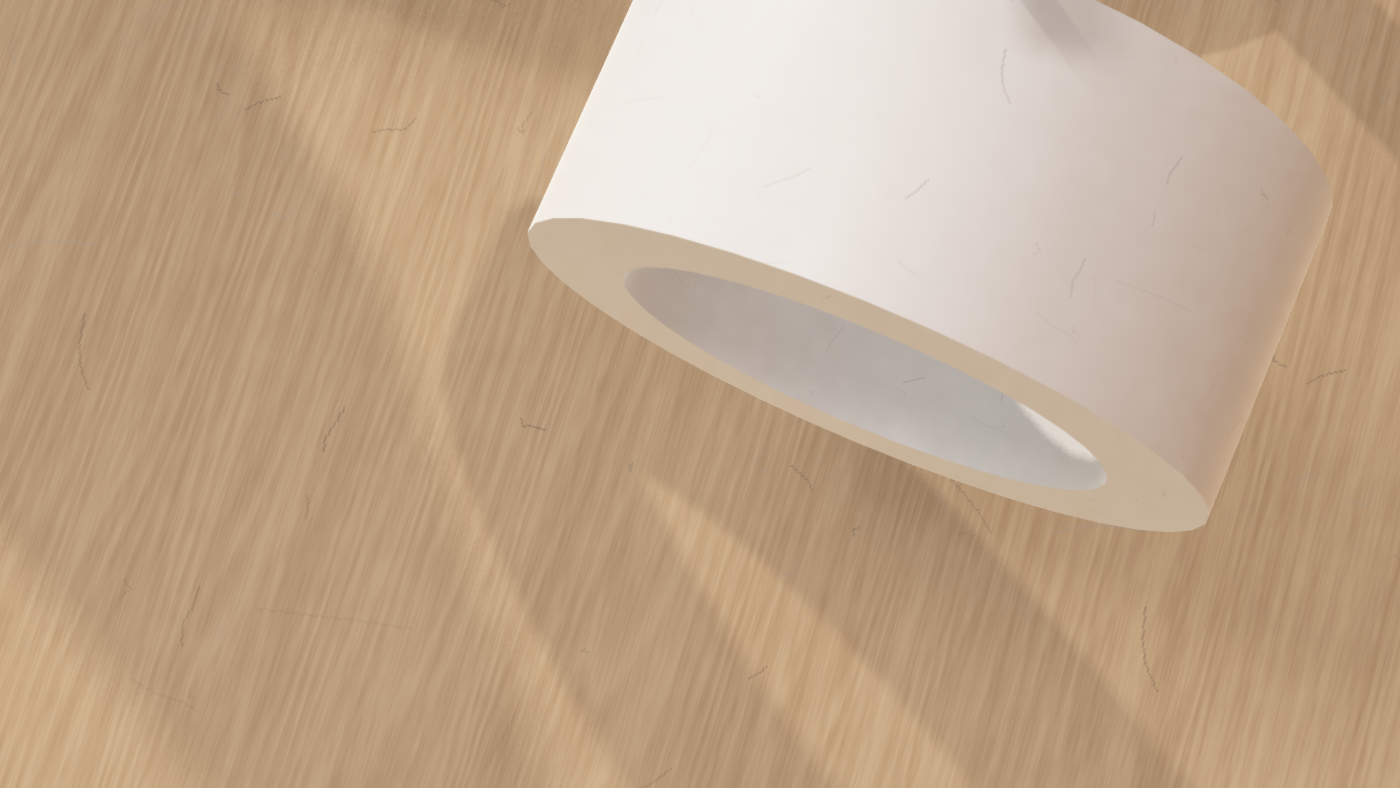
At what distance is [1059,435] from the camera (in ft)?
1.264

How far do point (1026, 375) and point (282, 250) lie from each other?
0.243 meters

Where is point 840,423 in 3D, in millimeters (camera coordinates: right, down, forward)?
(23, 5, 406)

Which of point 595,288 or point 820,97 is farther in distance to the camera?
point 595,288

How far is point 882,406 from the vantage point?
0.402 metres

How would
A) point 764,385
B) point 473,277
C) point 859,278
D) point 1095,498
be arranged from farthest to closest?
point 473,277
point 764,385
point 1095,498
point 859,278

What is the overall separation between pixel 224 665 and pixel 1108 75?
0.832 ft

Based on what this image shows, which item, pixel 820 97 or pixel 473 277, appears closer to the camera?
pixel 820 97

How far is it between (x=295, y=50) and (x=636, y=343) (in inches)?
3.88

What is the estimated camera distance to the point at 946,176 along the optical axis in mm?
315

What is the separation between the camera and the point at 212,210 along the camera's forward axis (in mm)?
523

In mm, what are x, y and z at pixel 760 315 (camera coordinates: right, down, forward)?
(10, -13, 399)

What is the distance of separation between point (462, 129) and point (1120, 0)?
13.8cm

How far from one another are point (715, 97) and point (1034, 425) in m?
0.091

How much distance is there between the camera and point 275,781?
0.496 meters

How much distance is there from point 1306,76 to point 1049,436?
5.91 inches

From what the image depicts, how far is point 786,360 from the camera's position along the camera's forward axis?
0.401 meters

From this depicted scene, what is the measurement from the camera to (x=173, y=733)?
1.641 ft

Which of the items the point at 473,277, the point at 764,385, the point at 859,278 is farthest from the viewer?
the point at 473,277

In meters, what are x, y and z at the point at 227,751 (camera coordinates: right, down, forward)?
(-0.094, 0.071, 0.498)

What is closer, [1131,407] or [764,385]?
[1131,407]

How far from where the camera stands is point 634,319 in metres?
0.394

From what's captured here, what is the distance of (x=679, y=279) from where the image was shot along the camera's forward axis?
1.271 ft
